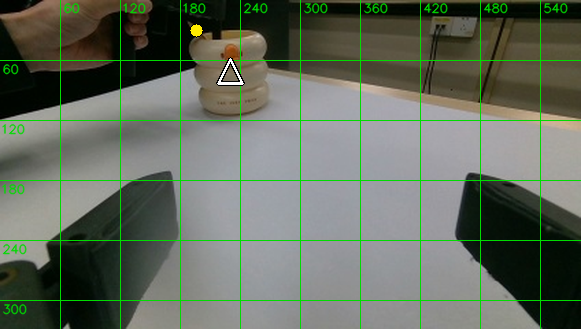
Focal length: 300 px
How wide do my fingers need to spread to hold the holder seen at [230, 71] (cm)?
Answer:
Edge to edge, the holder seen at [230, 71] spans 9.7 cm.
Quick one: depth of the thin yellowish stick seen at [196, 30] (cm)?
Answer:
The z-distance from the camera to the thin yellowish stick seen at [196, 30] is 36.3 cm.
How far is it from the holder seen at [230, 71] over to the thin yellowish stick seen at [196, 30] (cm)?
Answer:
The distance from the holder seen at [230, 71] to the thin yellowish stick seen at [196, 30] is 6.3 cm.
